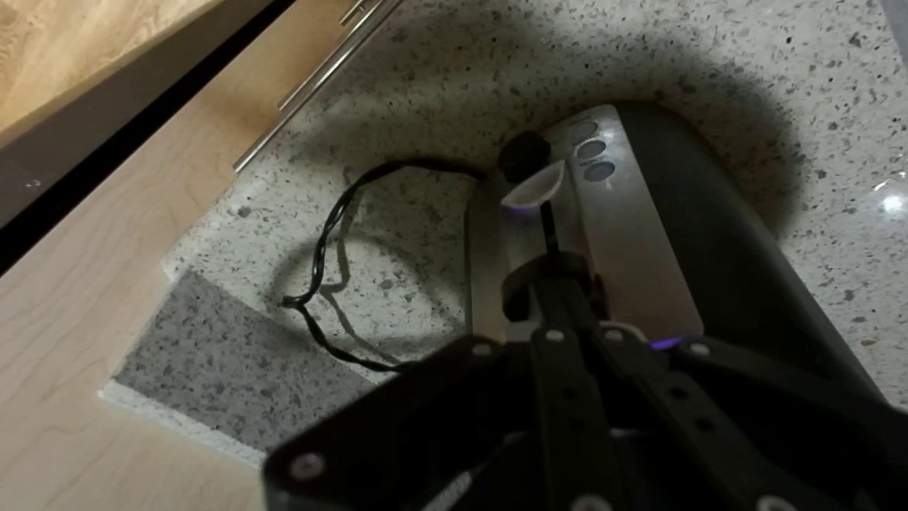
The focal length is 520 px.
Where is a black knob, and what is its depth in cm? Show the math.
Pixel: (525, 153)
Edge pixels: (501, 171), (546, 140)
Size in the image = √((546 - 501)² + (171 - 140)²) = 55 px
Physical size ≈ 2.8 cm
Depth = focal length × physical size / size in the image = 520 × 2.8 / 55 = 26.5 cm
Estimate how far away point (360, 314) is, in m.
0.412
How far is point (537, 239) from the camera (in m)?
0.245
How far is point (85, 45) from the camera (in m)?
1.153
